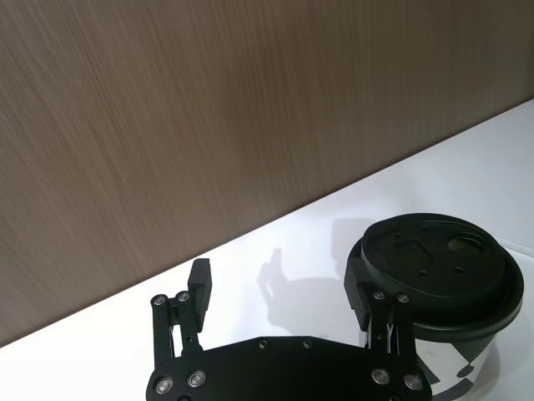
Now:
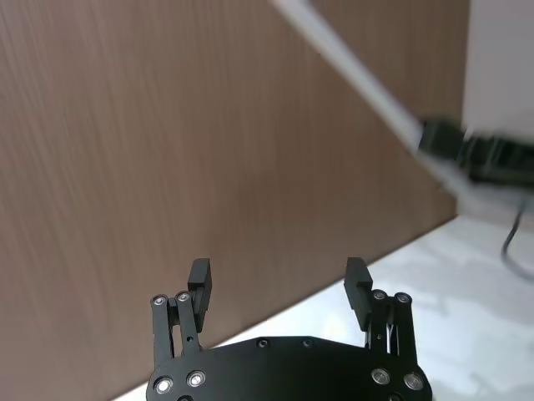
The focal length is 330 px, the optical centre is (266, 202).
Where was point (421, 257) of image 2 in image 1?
[501, 134]
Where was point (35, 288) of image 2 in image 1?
[32, 159]
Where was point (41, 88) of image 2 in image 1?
out of view
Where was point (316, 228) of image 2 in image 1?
[363, 96]
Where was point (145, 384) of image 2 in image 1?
[174, 267]
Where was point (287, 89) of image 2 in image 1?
out of view
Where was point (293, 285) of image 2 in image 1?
[335, 167]
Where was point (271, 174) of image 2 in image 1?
[301, 19]
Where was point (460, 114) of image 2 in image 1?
out of view
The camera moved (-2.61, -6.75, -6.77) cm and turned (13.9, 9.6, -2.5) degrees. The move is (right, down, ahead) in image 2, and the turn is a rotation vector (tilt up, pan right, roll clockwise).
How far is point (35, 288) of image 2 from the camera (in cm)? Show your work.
In image 1: (32, 159)
Lens distortion: small
With the camera's turn undone = (32, 159) rotated by (-13.9, -9.6, 2.5) degrees = (-61, 226)
Disparity in x = -61 - 35 = -96 px
Pixels from centre = -61 - 266 = -327 px
Depth = (focal length * move right - pixels from centre * move ahead) / disparity = (330 * (-2.61) - (-327) * (-6.77)) / (-96) = (-861.3 - 2213.79) / (-96) = -3075.09 / (-96) = 32.0 cm
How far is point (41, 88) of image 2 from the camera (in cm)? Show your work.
In image 1: out of view, so can't triangulate
Depth by eye ≈ 29.5 cm
